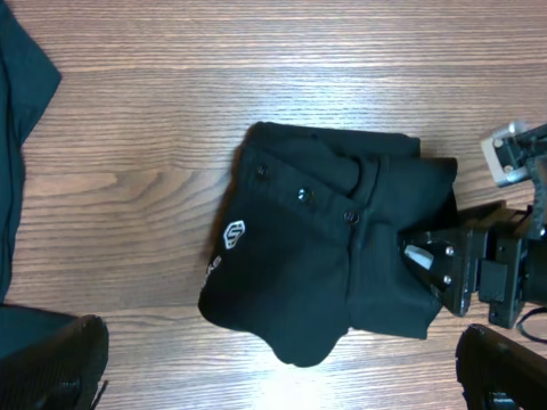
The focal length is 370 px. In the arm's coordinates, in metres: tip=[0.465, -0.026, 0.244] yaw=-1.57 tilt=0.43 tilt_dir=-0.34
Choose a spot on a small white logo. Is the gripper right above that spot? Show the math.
Small white logo: at (234, 232)
Going straight down, the gripper lands at: (245, 235)
Error right in the image ≈ -0.009 m
Error up in the image ≈ 0.001 m
Image right, in the arm's axes = (cos(yaw), sin(yaw)) = (cos(-1.57), sin(-1.57)) = (0.001, -1.000)
Image up, in the arm's axes = (-sin(yaw), cos(yaw)) = (1.000, 0.001)
Move = error right × image right + error up × image up = -0.009 × (0.001, -1.000) + 0.001 × (1.000, 0.001) = (0.001, 0.009) m
Goal = tip + move = (0.465, -0.026) + (0.001, 0.009) = (0.466, -0.017) m
Length of the move = √(0.001² + 0.009²) = 0.009 m
Lined up (within 0.02 m)? 0.009 < 0.02, so yes
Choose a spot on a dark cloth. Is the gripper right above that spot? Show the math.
Dark cloth: at (335, 188)
Going straight down, the gripper lands at: (245, 235)
Error right in the image ≈ 0.067 m
Error up in the image ≈ 0.038 m
Image right, in the arm's axes = (cos(yaw), sin(yaw)) = (cos(-1.57), sin(-1.57)) = (0.001, -1.000)
Image up, in the arm's axes = (-sin(yaw), cos(yaw)) = (1.000, 0.001)
Move = error right × image right + error up × image up = 0.067 × (0.001, -1.000) + 0.038 × (1.000, 0.001) = (0.038, -0.067) m
Goal = tip + move = (0.465, -0.026) + (0.038, -0.067) = (0.503, -0.093) m
Length of the move = √(0.038² + (-0.067)²) = 0.077 m
Lined up (within 0.02 m)? 0.077 ≥ 0.02, so no
